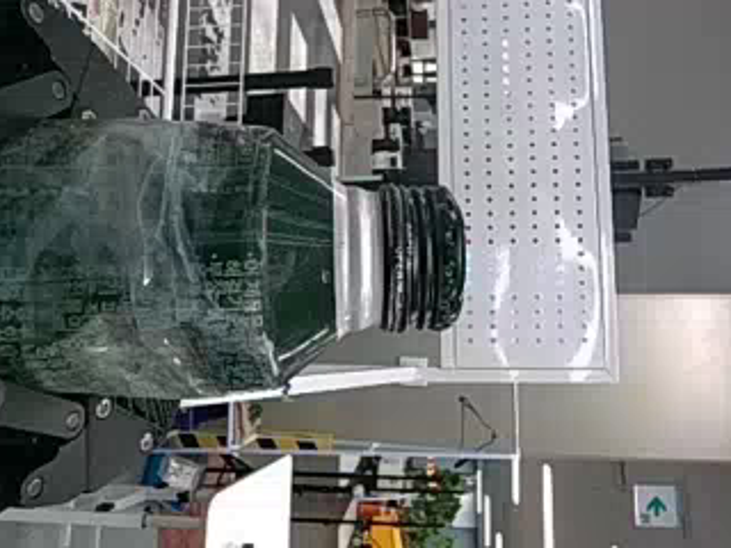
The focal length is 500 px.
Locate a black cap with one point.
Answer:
(432, 256)

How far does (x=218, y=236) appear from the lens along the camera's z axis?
0.286ft

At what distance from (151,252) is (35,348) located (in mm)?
28

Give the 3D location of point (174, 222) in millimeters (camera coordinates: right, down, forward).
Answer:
(-34, -9, 89)

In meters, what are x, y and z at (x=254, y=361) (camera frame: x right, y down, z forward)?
(-0.021, 0.016, 0.093)

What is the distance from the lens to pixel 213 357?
93mm

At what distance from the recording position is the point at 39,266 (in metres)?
0.088

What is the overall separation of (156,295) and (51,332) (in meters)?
0.021

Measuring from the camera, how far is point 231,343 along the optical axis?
3.57 inches

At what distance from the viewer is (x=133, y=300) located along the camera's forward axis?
3.44 inches

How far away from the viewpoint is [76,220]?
0.293 feet

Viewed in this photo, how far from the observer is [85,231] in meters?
0.089

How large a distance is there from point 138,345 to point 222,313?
17 millimetres

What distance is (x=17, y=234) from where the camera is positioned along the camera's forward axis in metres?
0.089
